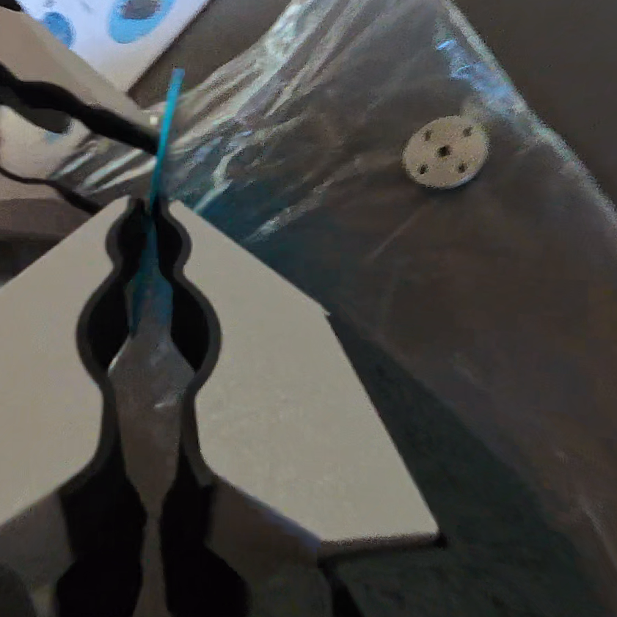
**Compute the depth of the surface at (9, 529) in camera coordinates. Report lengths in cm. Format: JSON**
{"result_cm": 6.0}

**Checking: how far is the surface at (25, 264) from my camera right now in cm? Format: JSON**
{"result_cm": 23.3}

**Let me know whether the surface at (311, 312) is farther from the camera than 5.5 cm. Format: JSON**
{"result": true}

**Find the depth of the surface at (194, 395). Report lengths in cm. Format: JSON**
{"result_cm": 8.1}

